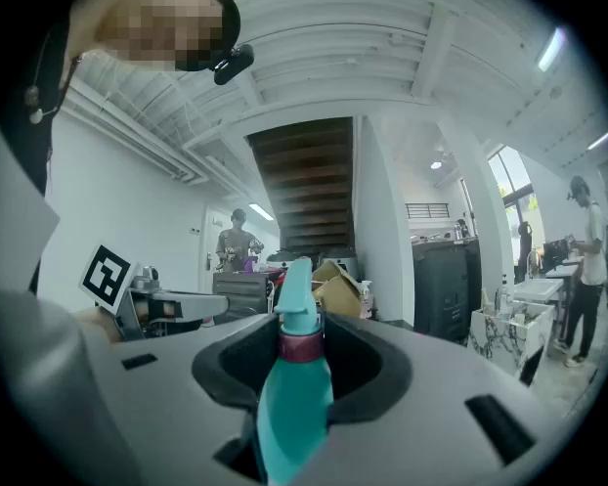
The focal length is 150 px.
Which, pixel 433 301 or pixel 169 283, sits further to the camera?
pixel 169 283

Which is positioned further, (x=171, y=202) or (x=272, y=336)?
(x=171, y=202)

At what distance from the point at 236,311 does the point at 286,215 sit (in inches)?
73.11

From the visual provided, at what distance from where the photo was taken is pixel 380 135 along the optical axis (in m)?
1.110

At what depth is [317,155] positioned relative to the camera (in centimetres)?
166.3

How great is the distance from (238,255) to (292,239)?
1394 mm

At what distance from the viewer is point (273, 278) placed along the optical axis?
1.062 meters

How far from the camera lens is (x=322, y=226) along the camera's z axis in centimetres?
265.7

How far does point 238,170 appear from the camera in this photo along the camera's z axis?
83.85 inches

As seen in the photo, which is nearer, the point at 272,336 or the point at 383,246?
the point at 272,336

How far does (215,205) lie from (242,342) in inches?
123.30

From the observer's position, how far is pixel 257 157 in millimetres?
1691

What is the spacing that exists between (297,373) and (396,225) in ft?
3.872

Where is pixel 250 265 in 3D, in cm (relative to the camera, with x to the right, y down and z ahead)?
(-52.1, 22.0, 138.6)

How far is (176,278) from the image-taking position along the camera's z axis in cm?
175.3

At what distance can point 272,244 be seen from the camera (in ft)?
13.757

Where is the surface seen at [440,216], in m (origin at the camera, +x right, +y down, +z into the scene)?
(5.659, -1.089, 4.793)

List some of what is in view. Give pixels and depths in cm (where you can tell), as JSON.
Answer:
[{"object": "person", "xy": [237, 243], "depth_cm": 169.4}, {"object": "spray bottle", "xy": [295, 395]}, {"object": "maroon collar", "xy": [301, 345], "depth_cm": 8.4}]
